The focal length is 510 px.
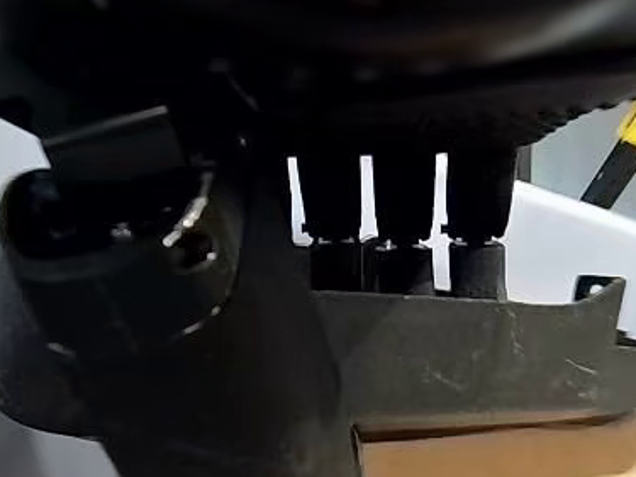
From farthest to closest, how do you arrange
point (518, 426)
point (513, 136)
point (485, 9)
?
point (518, 426) → point (513, 136) → point (485, 9)

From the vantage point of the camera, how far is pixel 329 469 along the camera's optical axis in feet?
0.21

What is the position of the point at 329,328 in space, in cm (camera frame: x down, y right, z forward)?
(1.3, 0.2, 7.2)

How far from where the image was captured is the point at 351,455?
7.0cm

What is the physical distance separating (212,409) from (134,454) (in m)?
0.01

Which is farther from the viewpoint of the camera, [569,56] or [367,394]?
[367,394]

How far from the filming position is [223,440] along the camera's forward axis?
0.06 meters

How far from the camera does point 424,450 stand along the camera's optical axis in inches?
4.46

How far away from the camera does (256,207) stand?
6.1 cm

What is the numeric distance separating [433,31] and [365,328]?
0.04 metres

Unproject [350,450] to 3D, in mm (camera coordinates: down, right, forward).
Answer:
(31, 5, 70)

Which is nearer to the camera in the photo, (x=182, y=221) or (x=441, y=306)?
(x=182, y=221)

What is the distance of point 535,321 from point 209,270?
0.07m

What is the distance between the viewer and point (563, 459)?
0.12 meters

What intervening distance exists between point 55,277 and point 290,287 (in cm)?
2.6

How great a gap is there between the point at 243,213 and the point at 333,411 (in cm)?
2.9

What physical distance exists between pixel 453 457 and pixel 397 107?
8.8 centimetres

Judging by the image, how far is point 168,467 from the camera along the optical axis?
61 mm

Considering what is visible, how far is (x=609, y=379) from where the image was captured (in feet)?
0.33

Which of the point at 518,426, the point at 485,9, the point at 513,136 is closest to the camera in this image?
the point at 485,9

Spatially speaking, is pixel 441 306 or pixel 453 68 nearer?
pixel 453 68

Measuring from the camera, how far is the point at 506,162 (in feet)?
0.38

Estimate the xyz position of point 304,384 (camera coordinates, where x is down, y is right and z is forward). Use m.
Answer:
(0.018, -0.002, 0.063)
